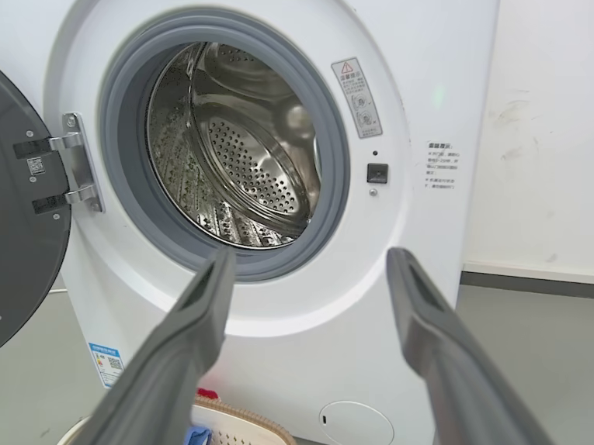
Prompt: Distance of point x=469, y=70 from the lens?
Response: Approx. 34.1 cm

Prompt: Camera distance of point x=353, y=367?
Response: Approx. 52.3 cm

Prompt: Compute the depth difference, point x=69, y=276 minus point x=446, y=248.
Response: Approx. 22.0 cm

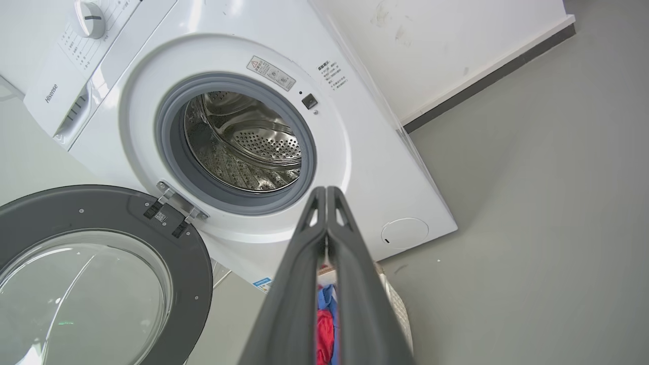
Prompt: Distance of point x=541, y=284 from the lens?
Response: Approx. 44.7 cm

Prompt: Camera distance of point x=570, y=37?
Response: Approx. 84.0 cm

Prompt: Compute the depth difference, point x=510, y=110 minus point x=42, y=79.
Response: Approx. 33.3 cm

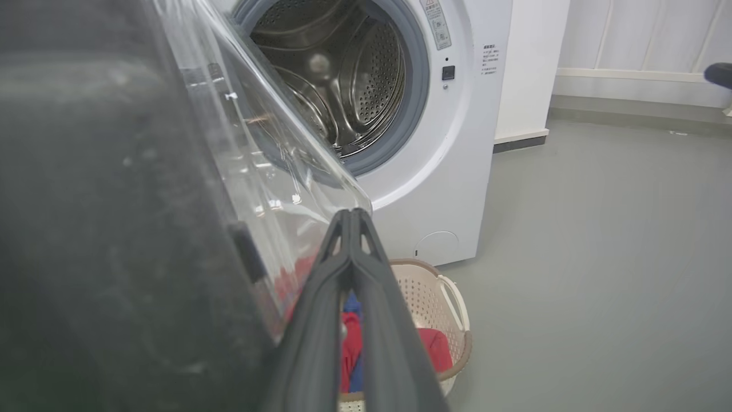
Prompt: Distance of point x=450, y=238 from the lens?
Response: Approx. 67.0 cm

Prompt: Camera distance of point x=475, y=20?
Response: Approx. 43.4 cm

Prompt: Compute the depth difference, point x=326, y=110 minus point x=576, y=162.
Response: Approx. -27.3 cm

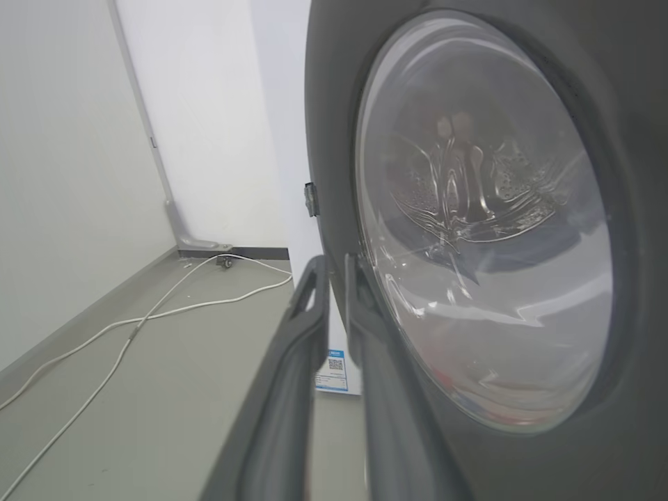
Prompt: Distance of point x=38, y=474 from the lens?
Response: Approx. 65.0 cm

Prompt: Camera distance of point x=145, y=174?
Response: Approx. 117.0 cm

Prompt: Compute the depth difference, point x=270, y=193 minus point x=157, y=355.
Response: Approx. 25.7 cm

